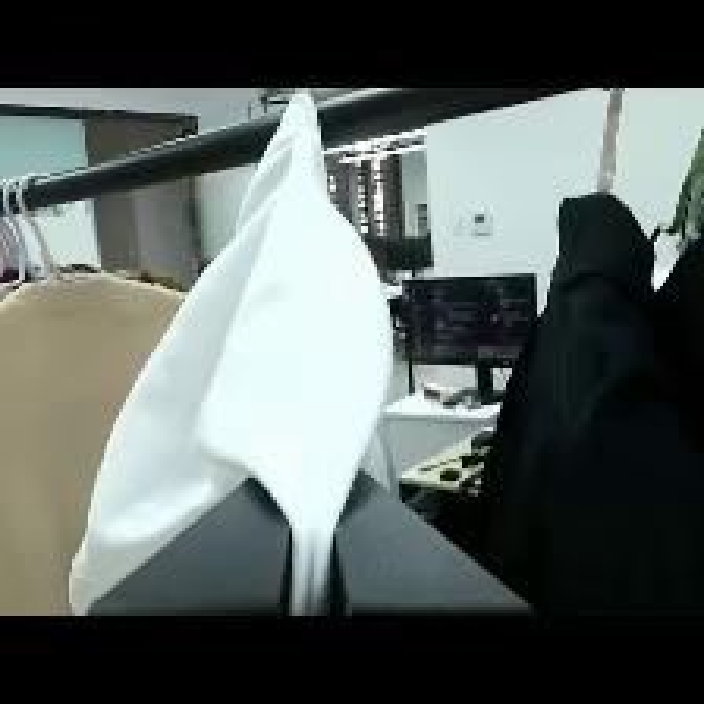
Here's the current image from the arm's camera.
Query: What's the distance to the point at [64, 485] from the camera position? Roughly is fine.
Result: 70 cm.
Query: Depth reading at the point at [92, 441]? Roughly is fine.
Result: 72 cm.
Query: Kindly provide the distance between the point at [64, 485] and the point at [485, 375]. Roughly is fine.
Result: 313 cm.
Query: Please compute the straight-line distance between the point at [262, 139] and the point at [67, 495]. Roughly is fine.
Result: 40 cm.
